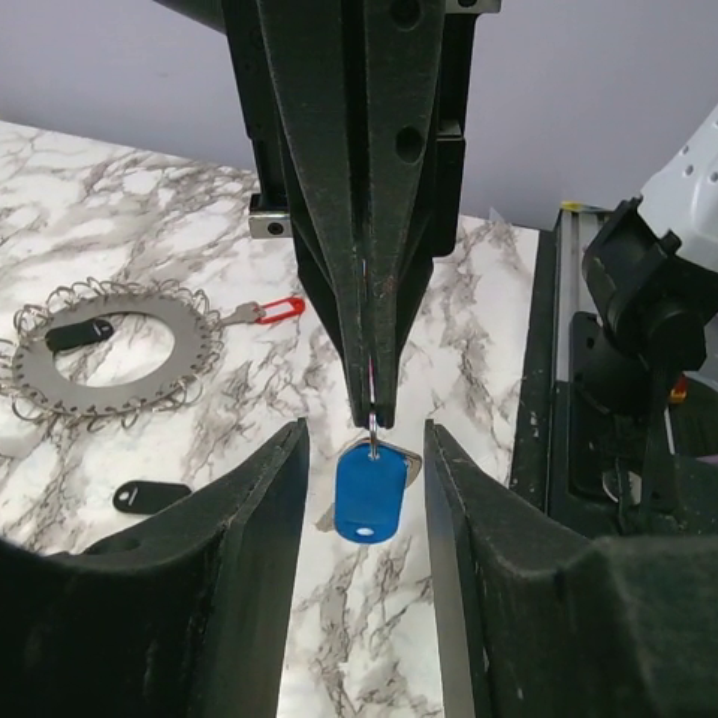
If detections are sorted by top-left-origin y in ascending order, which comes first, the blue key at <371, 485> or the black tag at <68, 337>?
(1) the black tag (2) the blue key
1
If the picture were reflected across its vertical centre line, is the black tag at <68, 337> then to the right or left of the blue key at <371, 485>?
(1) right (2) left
1
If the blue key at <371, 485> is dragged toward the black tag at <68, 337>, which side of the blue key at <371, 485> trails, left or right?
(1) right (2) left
1
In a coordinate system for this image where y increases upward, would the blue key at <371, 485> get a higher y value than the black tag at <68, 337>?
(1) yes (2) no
2
